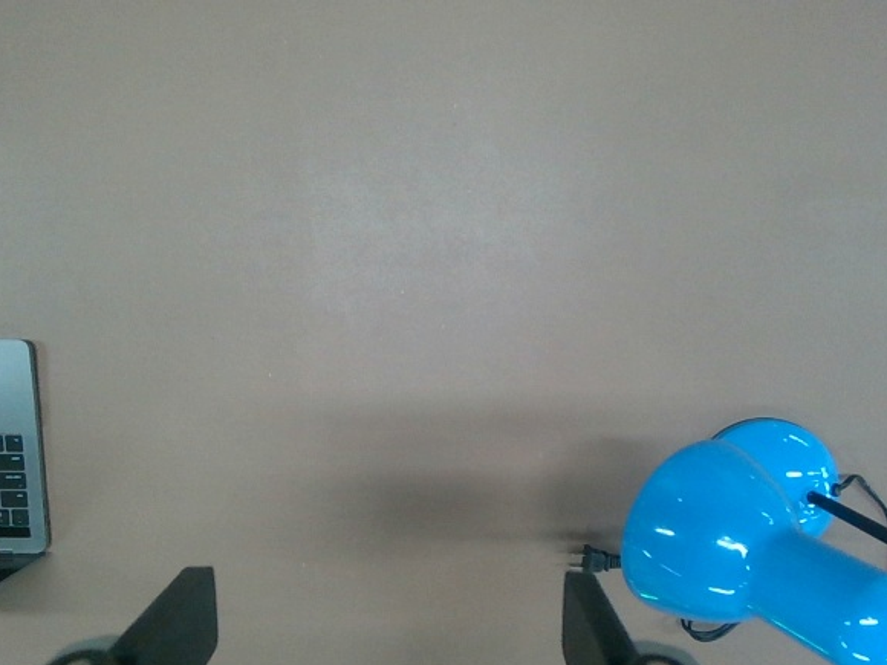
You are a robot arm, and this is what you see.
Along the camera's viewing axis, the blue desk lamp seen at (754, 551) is 0.321 metres out.
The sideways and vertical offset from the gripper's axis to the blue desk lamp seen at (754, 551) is 0.187 metres to the right and 0.058 metres down.
